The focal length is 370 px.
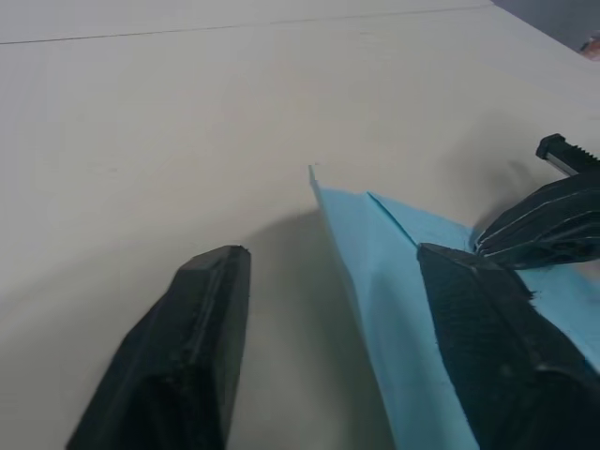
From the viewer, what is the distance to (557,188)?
0.142 meters

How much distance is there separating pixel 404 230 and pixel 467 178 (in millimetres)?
70

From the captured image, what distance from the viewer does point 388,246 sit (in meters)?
0.134

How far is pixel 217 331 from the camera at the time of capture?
0.199 feet

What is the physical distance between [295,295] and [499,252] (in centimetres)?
8.4

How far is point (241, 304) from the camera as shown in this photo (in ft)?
0.270

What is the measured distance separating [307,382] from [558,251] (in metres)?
0.110

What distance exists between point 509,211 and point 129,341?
14.3 centimetres

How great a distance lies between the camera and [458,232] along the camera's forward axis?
0.521ft

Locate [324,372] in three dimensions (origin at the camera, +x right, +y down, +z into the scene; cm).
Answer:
(0.6, 3.9, 9.6)

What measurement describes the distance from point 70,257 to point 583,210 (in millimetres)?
172

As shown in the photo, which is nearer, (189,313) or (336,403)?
(189,313)

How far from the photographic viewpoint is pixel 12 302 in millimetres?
92

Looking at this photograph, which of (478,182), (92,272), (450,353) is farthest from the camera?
(478,182)

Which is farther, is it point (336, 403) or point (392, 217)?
point (392, 217)

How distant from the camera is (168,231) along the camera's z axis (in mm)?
121

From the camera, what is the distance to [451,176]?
185mm

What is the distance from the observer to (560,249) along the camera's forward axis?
138 millimetres

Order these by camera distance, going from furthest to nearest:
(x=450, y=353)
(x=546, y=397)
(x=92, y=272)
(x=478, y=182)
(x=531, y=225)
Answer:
(x=478, y=182) → (x=531, y=225) → (x=92, y=272) → (x=450, y=353) → (x=546, y=397)

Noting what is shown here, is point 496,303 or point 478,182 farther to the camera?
point 478,182

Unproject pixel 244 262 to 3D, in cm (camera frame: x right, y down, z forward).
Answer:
(-1.3, 0.9, 8.7)

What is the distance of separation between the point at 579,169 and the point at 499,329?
15.2 centimetres

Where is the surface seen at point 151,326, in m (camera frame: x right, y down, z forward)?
(-0.025, 0.017, 0.061)
